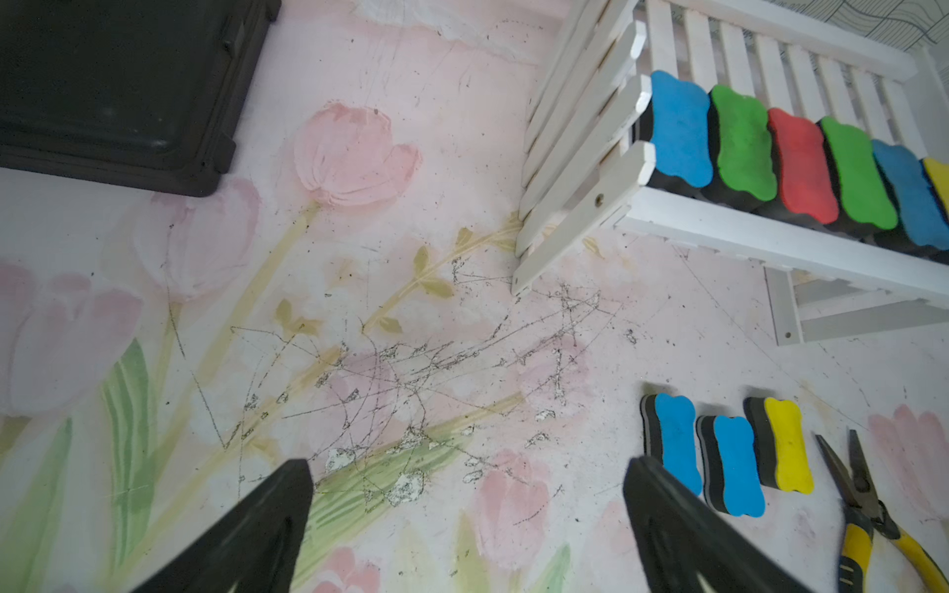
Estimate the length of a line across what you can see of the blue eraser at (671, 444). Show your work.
Physical size ≈ 3.8 cm
Endpoints: (646, 447), (694, 443)
Size in pixels = √((694 − 646)² + (447 − 443)²) = 48 px
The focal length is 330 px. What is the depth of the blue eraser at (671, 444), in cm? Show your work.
Depth = focal length × physical size ÷ size in pixels = 330 × 3.8 ÷ 48 = 26.1 cm
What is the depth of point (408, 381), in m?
0.262
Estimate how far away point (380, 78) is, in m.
0.340
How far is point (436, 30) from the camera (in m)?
0.374
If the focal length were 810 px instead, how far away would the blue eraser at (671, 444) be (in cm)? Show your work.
Depth = focal length × physical size ÷ size in pixels = 810 × 3.8 ÷ 48 = 64.1 cm
